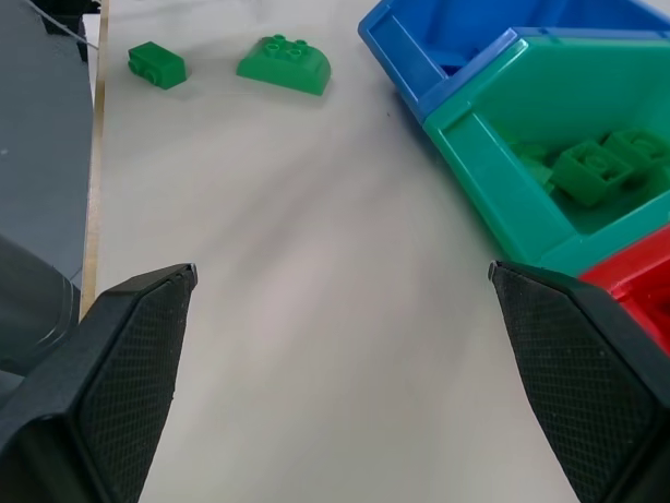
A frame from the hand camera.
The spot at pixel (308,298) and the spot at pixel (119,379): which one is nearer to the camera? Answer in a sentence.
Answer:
It's the spot at pixel (119,379).
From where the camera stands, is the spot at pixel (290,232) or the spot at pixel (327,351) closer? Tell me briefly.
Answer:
Should be the spot at pixel (327,351).
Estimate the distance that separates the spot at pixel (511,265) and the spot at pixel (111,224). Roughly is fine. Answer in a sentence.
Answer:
The distance is about 19cm.
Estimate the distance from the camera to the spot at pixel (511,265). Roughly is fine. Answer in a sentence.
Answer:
The camera is 10cm from the spot at pixel (511,265).
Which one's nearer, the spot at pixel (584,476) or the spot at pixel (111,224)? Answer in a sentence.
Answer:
The spot at pixel (584,476) is closest.
